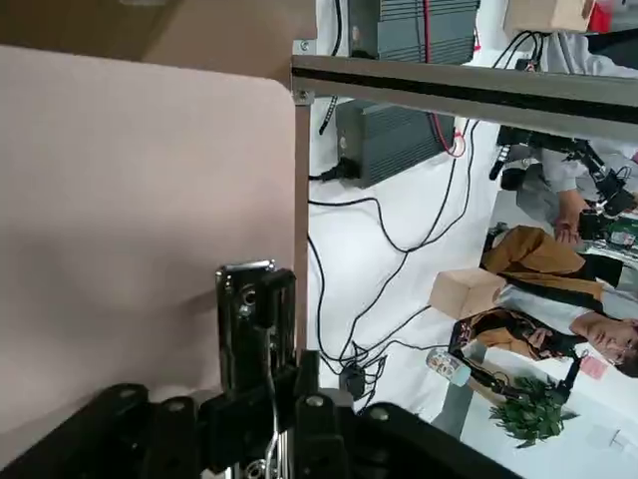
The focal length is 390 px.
How far into the scene is pixel (394,331), counting from the camera? Report lengths in inches. A rough figure will do. Answer: 38 inches
Where along the depth axis is pixel (414,55), counting from the camera? Report lengths in inches. A rough figure will do. Answer: 22 inches
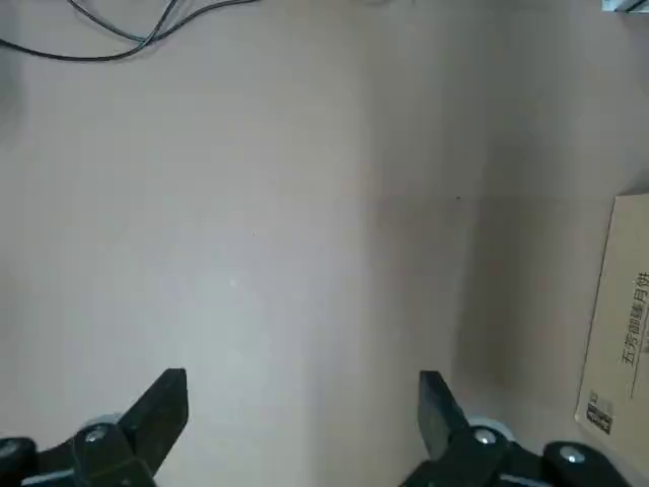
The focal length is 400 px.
How far into the scene is pixel (92,447), counting from the camera? Report lengths in inches. A rough figure will do. Answer: 4 inches
Where along the depth axis is pixel (94,92), counting from the camera? Report lengths in inches. A rough figure will do. Answer: 22 inches
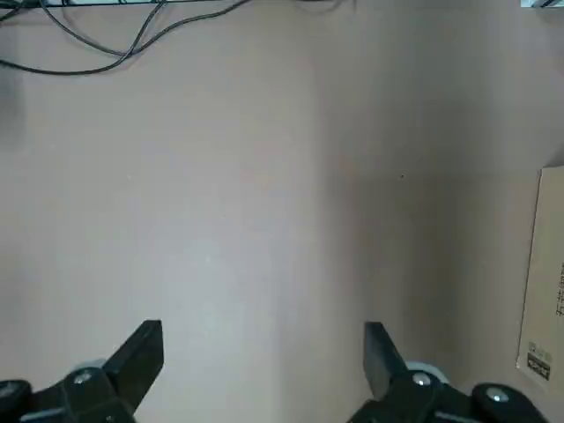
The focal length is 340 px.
How far into the scene is pixel (146,275), counting from the camera? Report lengths in inches. A rough figure will do. Answer: 23 inches
Where along the depth axis is pixel (276,384), counting from the camera? Report lengths in inches. A rough figure will do. Answer: 23 inches
